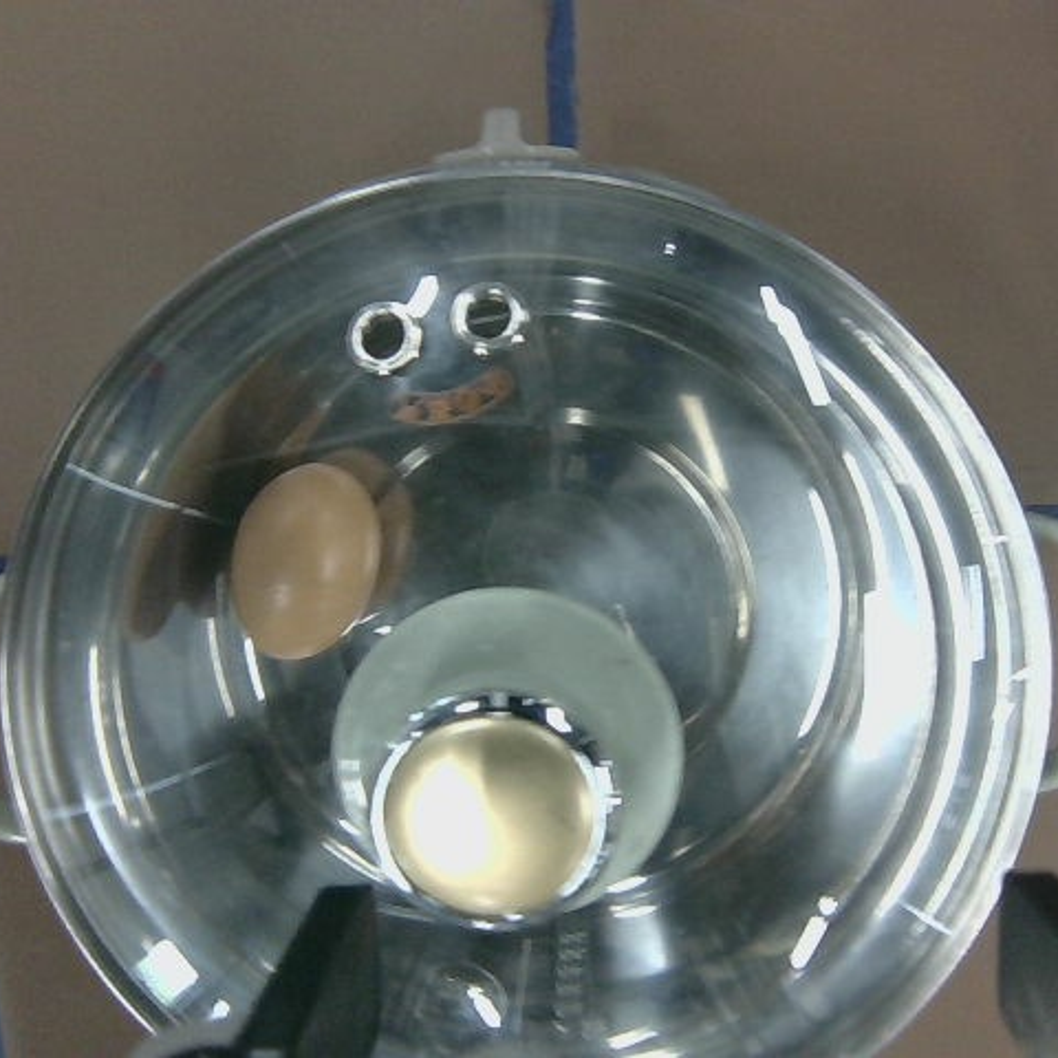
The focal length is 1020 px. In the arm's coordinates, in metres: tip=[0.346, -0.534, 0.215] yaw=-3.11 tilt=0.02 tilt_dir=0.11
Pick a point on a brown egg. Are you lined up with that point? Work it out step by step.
Brown egg: pixel (307, 534)
Where the gripper would land: (669, 798)
Offset right in the picture ≈ -0.099 m
Offset up in the picture ≈ 0.047 m
Picture right, in the arm's axes = (cos(yaw), sin(yaw)) = (cos(-3.11), sin(-3.11)) = (-1.000, -0.032)
Picture up, in the arm's axes = (-sin(yaw), cos(yaw)) = (0.032, -1.000)
Move = offset right · picture right + offset up · picture up = -0.099 · (-1.000, -0.032) + 0.047 · (0.032, -1.000) = (0.101, -0.044) m
Target = tip + move = (0.346, -0.534) + (0.101, -0.044) = (0.447, -0.578) m
Distance to move = √(0.101² + (-0.044)²) = 0.110 m
Lined up (within 0.02 m)? 0.110 ≥ 0.02, so no
